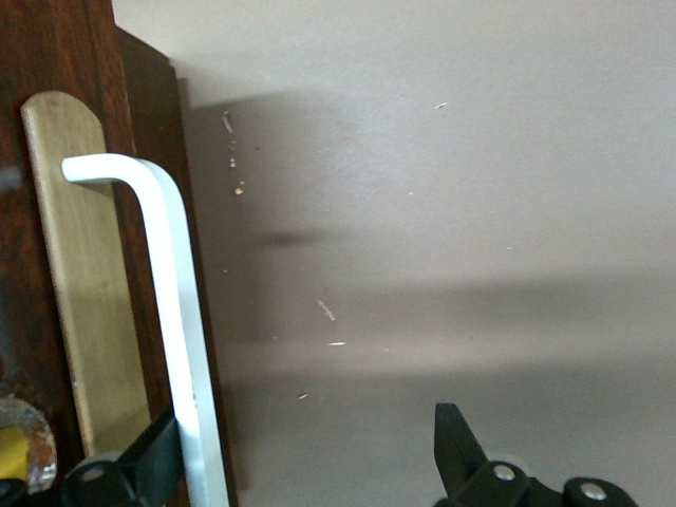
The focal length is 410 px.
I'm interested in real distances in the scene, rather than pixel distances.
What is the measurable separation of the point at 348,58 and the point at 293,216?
0.341ft

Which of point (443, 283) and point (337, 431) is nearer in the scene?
point (443, 283)

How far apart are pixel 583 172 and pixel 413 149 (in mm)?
100

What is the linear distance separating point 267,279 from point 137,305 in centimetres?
12.6

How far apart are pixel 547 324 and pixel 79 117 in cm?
26.1

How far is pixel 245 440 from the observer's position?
30.0 centimetres

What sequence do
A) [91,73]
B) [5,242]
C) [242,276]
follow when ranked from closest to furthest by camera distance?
[5,242] < [91,73] < [242,276]

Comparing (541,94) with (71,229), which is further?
(541,94)

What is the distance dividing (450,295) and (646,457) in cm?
15.6

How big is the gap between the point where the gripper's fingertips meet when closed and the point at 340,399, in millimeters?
124

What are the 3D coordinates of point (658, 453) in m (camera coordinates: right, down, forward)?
(0.195, 0.120, 0.250)

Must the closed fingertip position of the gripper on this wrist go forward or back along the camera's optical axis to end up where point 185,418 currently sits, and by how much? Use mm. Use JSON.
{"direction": "back", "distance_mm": 32}

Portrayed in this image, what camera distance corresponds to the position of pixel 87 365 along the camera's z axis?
13.6cm

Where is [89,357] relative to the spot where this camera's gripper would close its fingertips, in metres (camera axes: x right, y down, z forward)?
(-0.075, -0.029, -0.027)

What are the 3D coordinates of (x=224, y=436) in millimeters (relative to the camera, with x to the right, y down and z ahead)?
(-85, 130, 296)

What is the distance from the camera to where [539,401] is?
259mm

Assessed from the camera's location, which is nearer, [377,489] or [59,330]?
[59,330]

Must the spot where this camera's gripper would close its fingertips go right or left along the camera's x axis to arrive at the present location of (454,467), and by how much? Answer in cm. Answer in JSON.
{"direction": "right", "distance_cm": 4.4}

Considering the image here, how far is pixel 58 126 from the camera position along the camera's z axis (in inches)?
5.32

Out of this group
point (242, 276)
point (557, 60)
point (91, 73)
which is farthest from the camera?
point (242, 276)

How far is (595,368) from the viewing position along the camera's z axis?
0.820 feet

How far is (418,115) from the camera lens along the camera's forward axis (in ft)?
0.817

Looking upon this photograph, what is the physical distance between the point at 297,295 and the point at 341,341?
4.3 cm

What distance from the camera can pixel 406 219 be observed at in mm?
259

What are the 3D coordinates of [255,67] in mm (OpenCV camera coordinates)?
(-56, -123, 263)

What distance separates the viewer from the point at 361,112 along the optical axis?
0.255 meters

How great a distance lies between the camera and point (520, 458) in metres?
0.266
